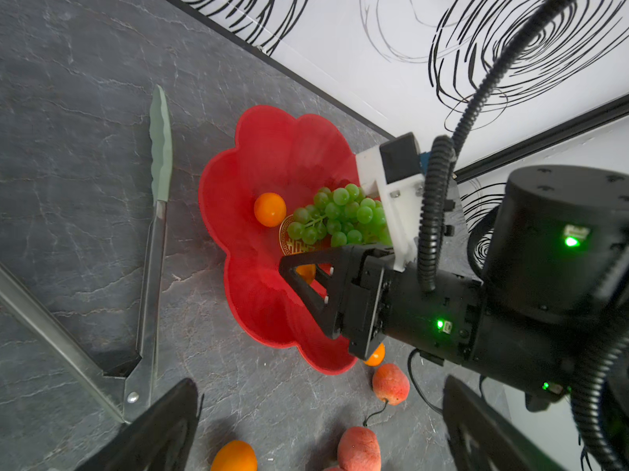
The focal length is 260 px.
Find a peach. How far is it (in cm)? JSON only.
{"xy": [359, 455], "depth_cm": 25.1}
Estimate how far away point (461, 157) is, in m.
0.705
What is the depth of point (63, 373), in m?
0.160
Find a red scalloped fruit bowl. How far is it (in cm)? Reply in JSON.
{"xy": [291, 156], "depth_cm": 30.6}
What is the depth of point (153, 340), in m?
0.178
